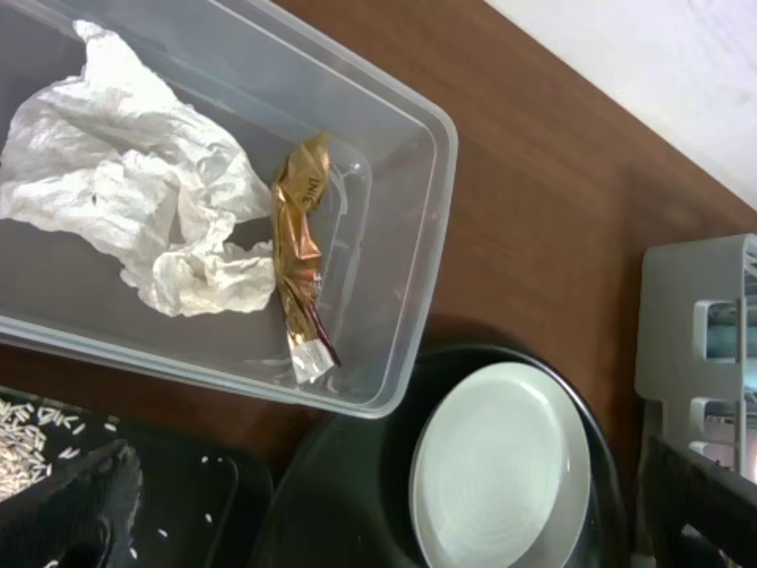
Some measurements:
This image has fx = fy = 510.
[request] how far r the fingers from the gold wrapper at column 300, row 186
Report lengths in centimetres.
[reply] Close to 25.9 centimetres.
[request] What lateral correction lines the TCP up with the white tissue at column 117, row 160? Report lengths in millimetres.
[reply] Best guess: 142 millimetres to the left.
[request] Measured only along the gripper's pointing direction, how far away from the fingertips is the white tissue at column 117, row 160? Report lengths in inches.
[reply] Around 7.6 inches to go.
